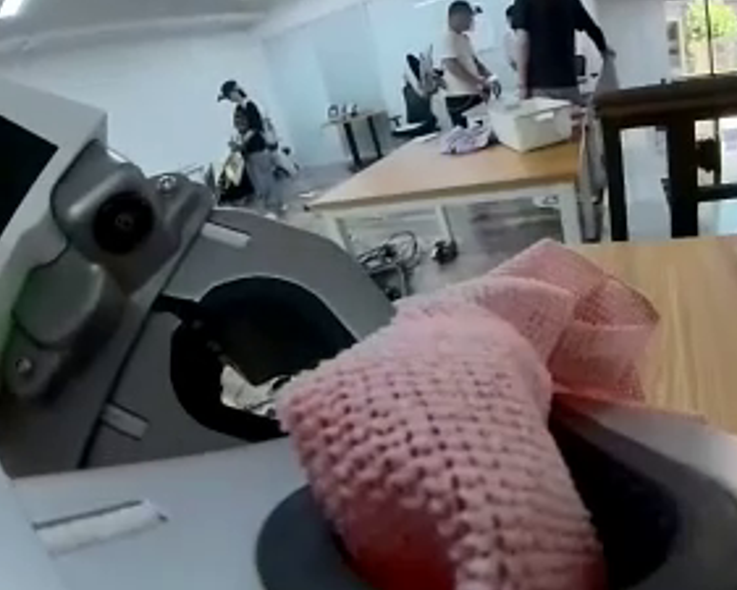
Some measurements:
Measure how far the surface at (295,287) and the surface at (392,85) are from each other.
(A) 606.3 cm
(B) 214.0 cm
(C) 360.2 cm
(A) 606.3 cm
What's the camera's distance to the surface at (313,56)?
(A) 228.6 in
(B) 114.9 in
(A) 228.6 in
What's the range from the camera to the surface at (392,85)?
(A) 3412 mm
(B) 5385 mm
(B) 5385 mm
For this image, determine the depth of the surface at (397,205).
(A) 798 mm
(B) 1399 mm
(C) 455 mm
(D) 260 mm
(B) 1399 mm
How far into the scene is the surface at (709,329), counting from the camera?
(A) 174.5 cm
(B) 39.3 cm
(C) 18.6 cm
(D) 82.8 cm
(B) 39.3 cm
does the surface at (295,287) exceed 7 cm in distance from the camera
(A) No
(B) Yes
(B) Yes
